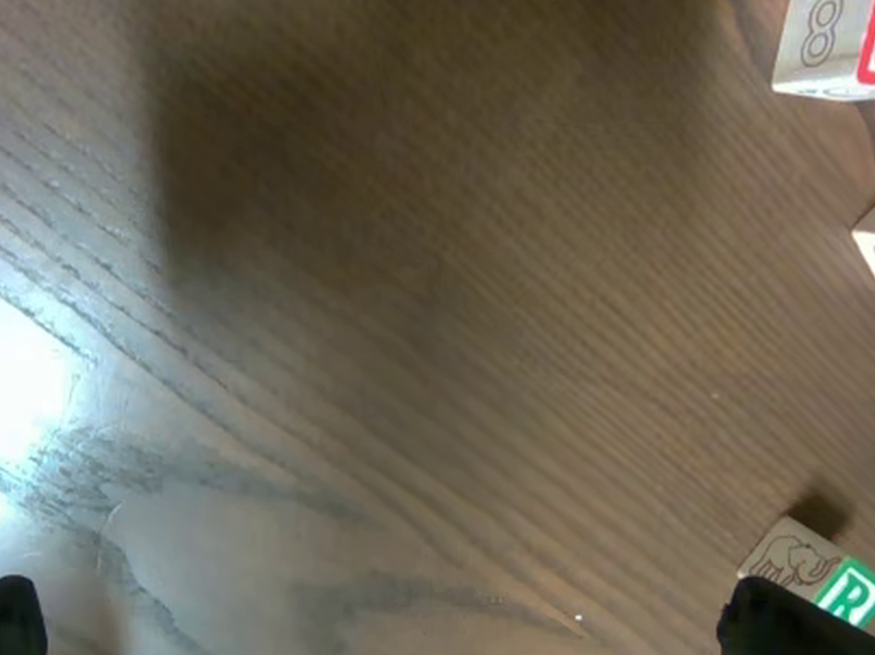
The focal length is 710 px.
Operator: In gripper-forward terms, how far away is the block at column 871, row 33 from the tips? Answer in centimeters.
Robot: 13.5 centimeters
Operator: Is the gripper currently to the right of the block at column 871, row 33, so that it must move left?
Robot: no
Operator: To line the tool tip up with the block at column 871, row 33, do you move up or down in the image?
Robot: up
